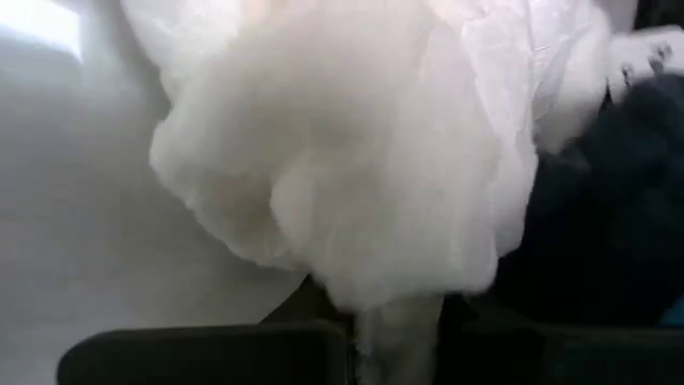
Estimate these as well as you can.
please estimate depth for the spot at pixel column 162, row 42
77 mm
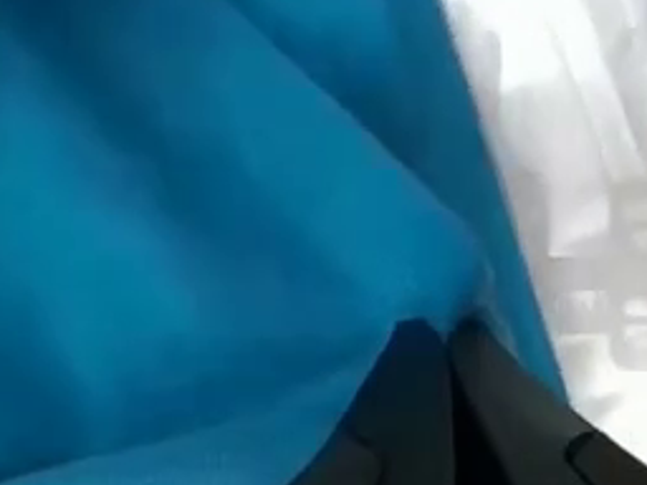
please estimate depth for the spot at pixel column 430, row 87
124 mm
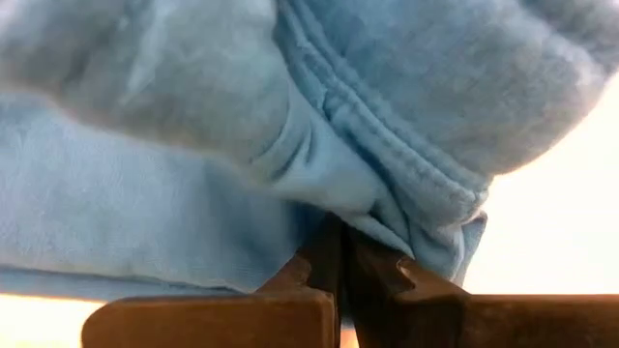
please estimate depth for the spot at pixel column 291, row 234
102 mm
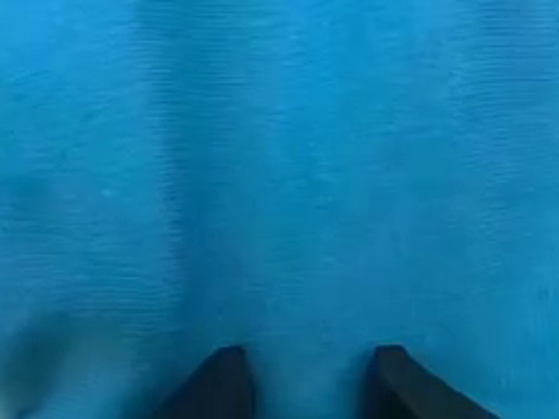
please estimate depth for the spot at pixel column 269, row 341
106 mm
